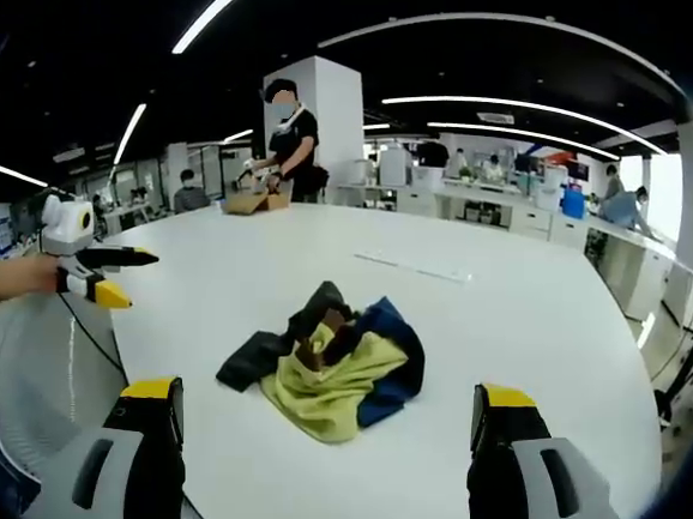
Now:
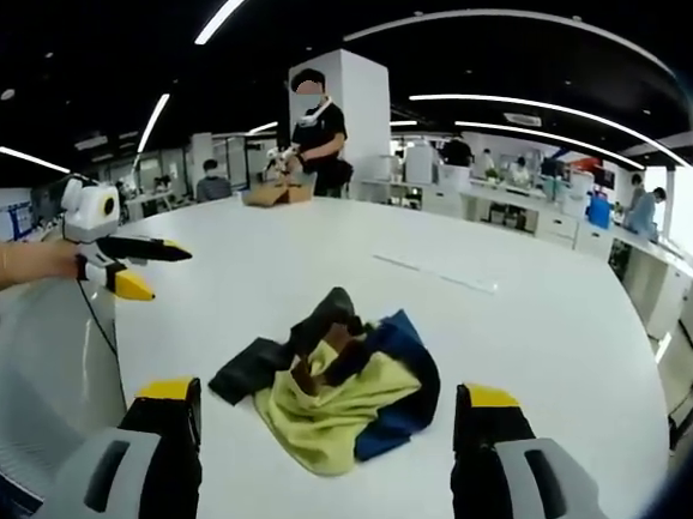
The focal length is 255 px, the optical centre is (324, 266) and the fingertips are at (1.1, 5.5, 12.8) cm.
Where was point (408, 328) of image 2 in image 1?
[393, 311]
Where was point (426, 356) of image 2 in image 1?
[410, 333]
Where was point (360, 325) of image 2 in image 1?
[350, 312]
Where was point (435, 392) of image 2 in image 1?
[421, 363]
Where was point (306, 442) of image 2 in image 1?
[313, 415]
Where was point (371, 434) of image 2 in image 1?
[370, 402]
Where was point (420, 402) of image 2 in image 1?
[409, 372]
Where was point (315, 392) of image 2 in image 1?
[318, 369]
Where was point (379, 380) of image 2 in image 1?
[371, 356]
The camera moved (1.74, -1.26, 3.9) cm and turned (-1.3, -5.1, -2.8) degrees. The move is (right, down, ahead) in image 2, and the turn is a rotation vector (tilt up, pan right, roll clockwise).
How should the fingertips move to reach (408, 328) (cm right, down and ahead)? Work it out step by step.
Match in image 1: (393, 311)
Lens distortion: too large to triangulate
Estimated depth ~ 24.6 cm
Right of the camera ~ 8.6 cm
Down from the camera ~ 6.4 cm
Offset = (right, down, depth) - fingertips = (8.6, 6.4, 24.6) - (1.1, 5.5, 12.8) = (7.5, 0.9, 11.8) cm
If I closed now, would that point be between the fingertips? no
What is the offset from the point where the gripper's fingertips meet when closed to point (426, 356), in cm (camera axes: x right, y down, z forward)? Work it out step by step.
Match in image 1: (410, 333)
Lens distortion: too large to triangulate
Estimated depth ~ 20.8 cm
Right of the camera ~ 9.2 cm
Down from the camera ~ 8.2 cm
Offset = (right, down, depth) - fingertips = (9.2, 8.2, 20.8) - (1.1, 5.5, 12.8) = (8.1, 2.7, 8.0) cm
If I closed now, would that point be between the fingertips? no
